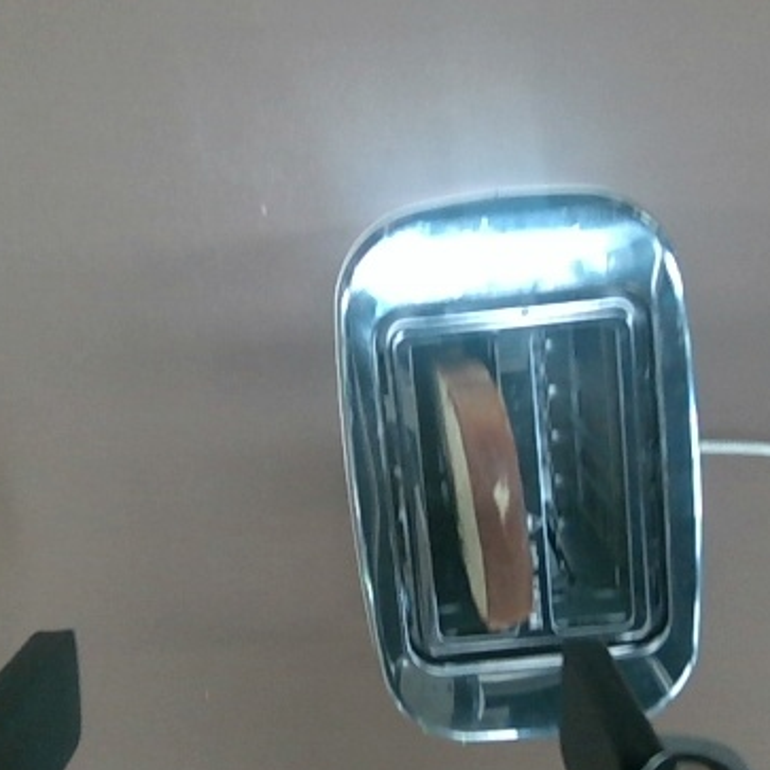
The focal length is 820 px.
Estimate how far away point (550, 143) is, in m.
0.52
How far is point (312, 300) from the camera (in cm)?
53.9
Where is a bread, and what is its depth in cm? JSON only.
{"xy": [478, 440], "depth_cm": 31.1}
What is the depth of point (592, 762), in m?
0.13
